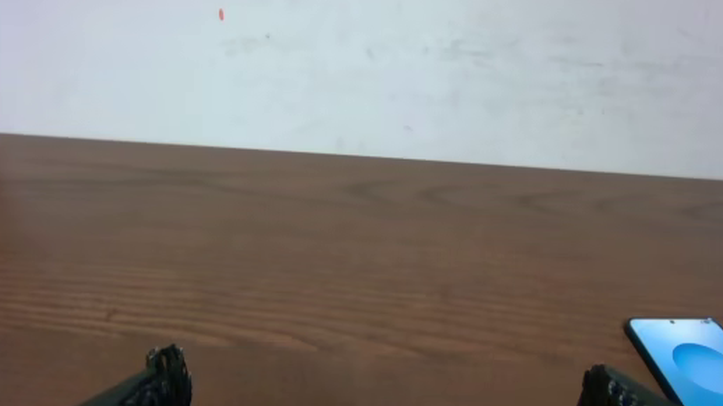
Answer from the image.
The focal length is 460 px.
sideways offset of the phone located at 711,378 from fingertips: 0.225 metres right.
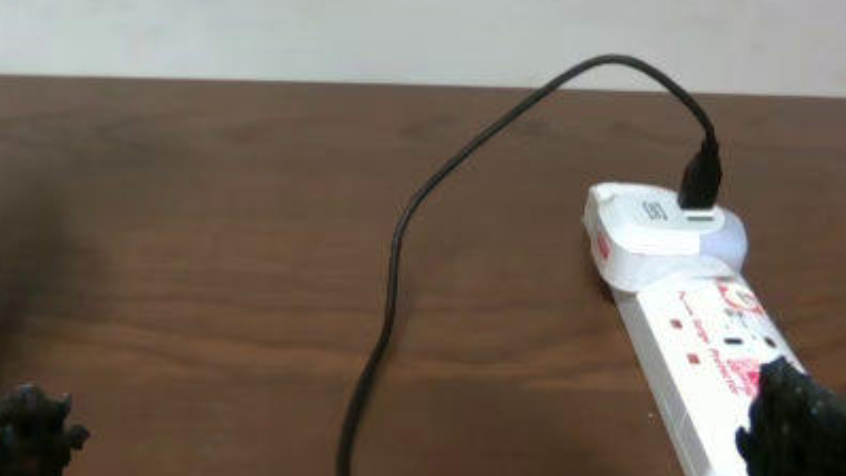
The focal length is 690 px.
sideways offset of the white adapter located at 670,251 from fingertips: 0.133 metres right.
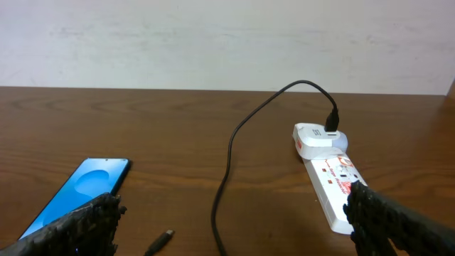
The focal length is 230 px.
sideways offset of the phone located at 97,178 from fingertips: 0.183 metres left.
